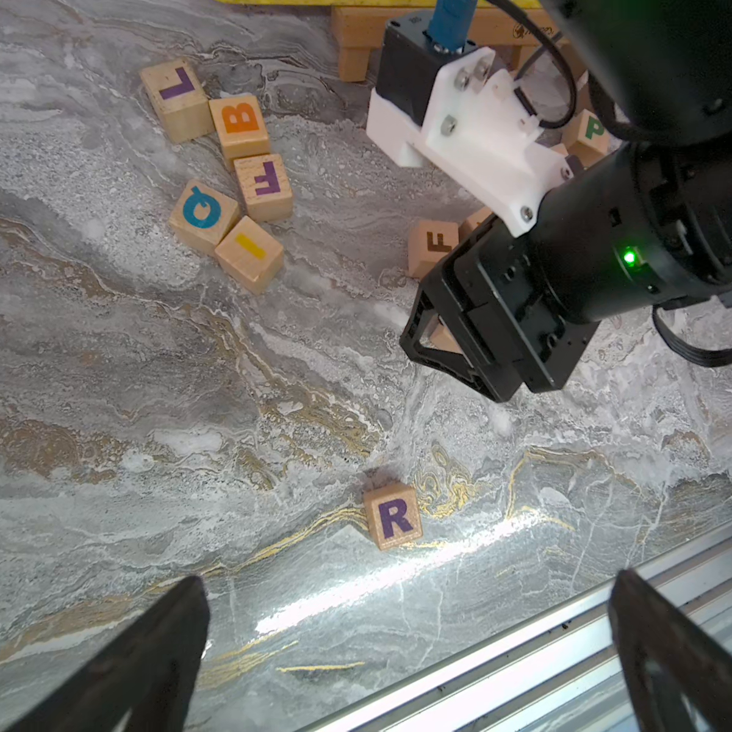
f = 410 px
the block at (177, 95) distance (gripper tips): 0.293 meters
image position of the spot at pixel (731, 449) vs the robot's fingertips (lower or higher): higher
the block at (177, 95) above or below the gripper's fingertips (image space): above
